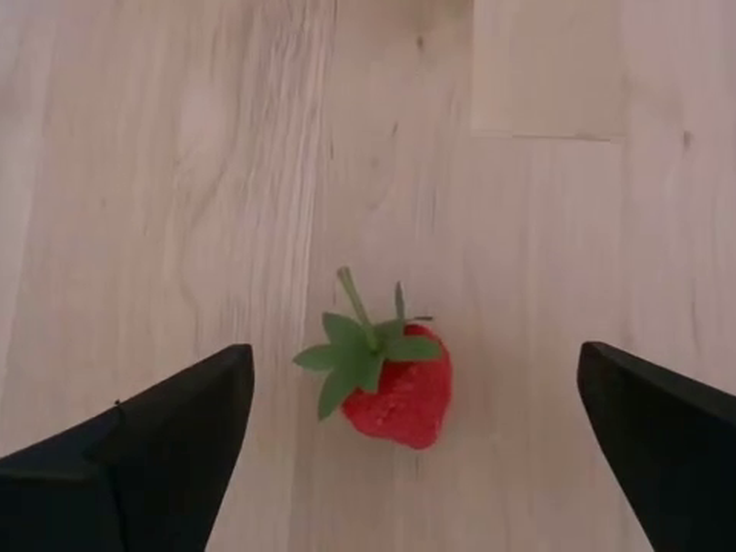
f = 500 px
Range to the surface at (x=98, y=98), in millimetres? Tell me briefly. Answer: That's 164 mm.
Range to the small red strawberry at (x=397, y=390), in millimetres? Tell me briefly. Answer: That's 117 mm.
Range to the surface at (x=100, y=40), in millimetres? Tell me briefly. Answer: That's 166 mm.
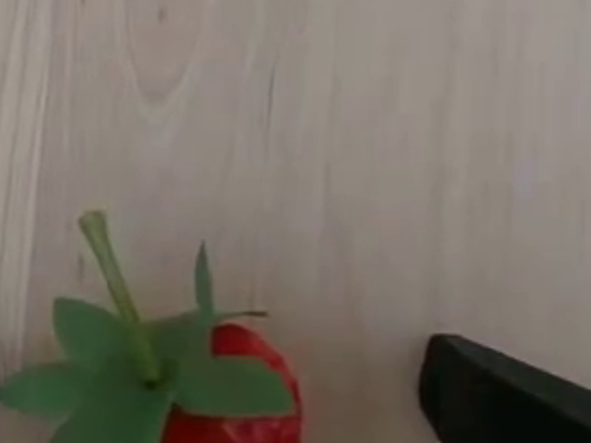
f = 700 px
Range to the small red strawberry at (x=181, y=426), in millimetres? Tell me briefly. Answer: That's 77 mm.
Range to the surface at (x=301, y=99), in millimetres? Tell me briefly. Answer: That's 116 mm.
Range to the surface at (x=170, y=5), in millimetres? Tell me briefly. Answer: That's 114 mm.
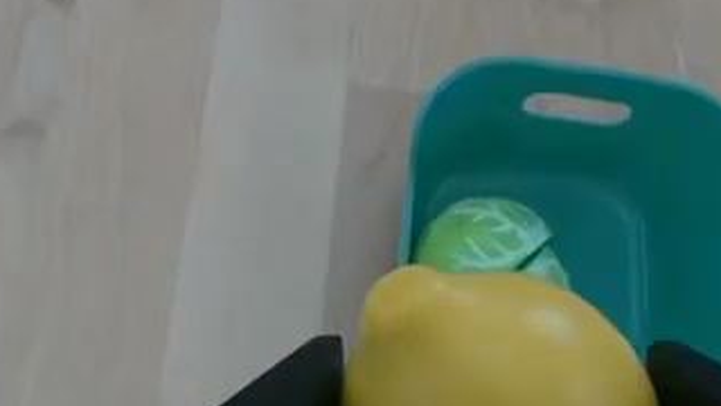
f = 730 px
Range to the surface at (x=50, y=197), in millimetres? Tell me briefly. Answer: That's 242 mm.
Range to the surface at (x=584, y=404), in millimetres? Tell me briefly. Answer: That's 81 mm.
Range to the surface at (x=165, y=199), in millimetres? Tell me briefly. Answer: That's 245 mm.
